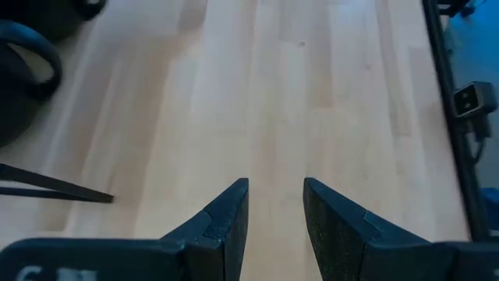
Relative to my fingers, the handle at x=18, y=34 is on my left.
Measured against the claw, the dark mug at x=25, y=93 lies left.
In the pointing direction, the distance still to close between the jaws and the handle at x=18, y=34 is 9 centimetres.
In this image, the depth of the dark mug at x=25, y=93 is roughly 21 centimetres.
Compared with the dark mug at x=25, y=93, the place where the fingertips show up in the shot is lower.
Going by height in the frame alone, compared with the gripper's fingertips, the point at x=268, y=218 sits lower.
